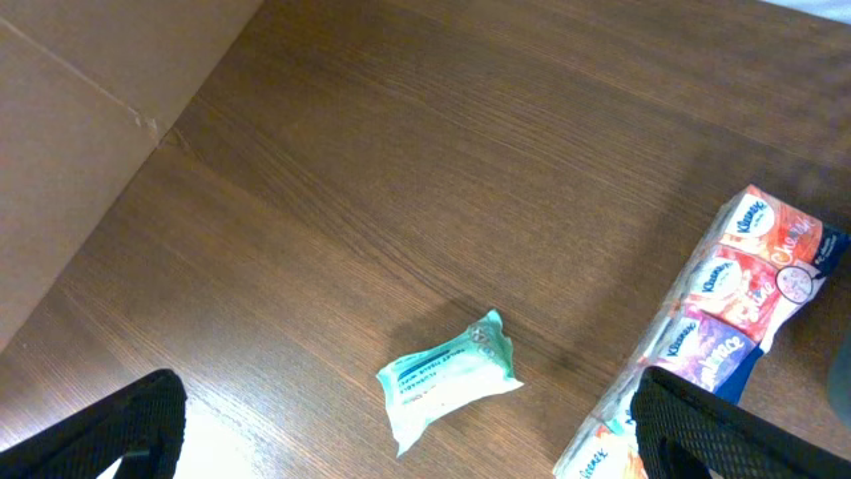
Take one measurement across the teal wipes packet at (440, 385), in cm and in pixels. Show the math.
True size ≈ 11.4 cm
Edges: (388, 413), (513, 347)
Size in pixels = √((513 - 388)² + (413 - 347)²) = 141 px
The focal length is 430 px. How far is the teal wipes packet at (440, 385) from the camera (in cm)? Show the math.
Depth = focal length × true size / size in pixels = 430 × 11.4 / 141 = 34.8 cm
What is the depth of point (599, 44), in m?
0.448
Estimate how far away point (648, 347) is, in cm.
32.6
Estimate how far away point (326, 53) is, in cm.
51.2
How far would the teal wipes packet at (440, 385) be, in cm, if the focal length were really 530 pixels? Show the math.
Depth = focal length × true size / size in pixels = 530 × 11.4 / 141 = 42.9 cm
